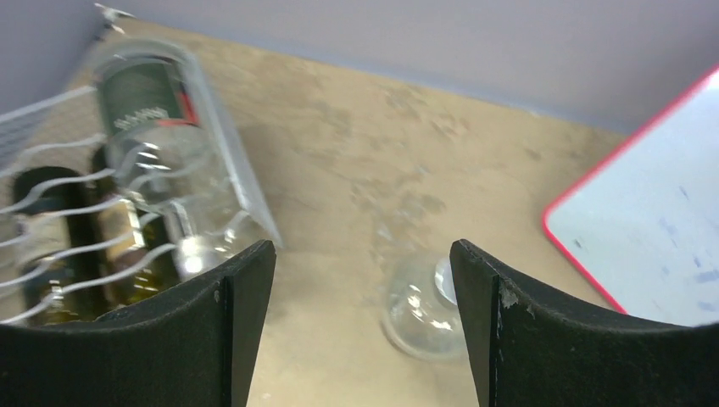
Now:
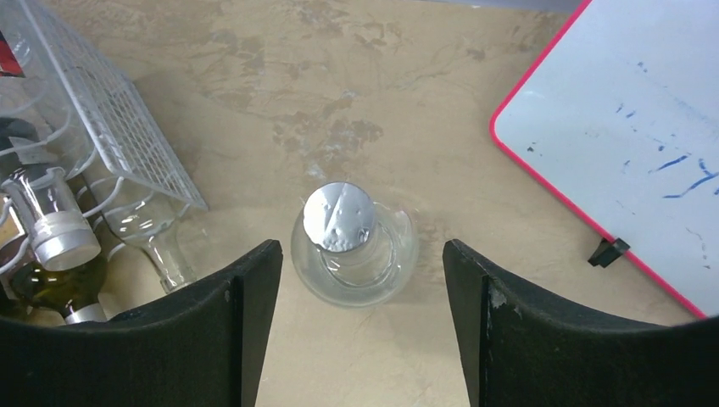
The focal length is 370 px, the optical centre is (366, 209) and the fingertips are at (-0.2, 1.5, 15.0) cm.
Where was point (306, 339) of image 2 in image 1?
[356, 384]
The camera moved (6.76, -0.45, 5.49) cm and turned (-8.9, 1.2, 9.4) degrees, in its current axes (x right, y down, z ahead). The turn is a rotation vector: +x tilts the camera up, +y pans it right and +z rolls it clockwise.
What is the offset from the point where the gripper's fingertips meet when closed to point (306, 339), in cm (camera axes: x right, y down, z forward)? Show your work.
In image 1: (356, 384)
Lens distortion: small
Without the rotation = (356, 384) rotated by (8.9, -1.2, -9.4) degrees = (372, 318)
Shift in x = 372 - 306 = 66 px
Pixels from centre = 372 - 366 = 6 px
Depth = (focal length * move right - pixels from centre * move ahead) / shift = (370 * 6.76 - 6 * 5.49) / 66 = (2501.2 - 32.94) / 66 = 2468.26 / 66 = 37.4 cm
Right of the camera = (x - centre x) * depth / focal length = (306 - 366) * 37.4 / 370 = -6.1 cm
Down from the camera = (y - centre y) * depth / focal length = (339 - 209) * 37.4 / 370 = 13.1 cm
Offset = (right, down, depth) - fingertips = (-6.1, 13.1, 37.4) - (-0.2, 1.5, 15.0) = (-5.9, 11.6, 22.4) cm
Is that point where the fingertips would close? no
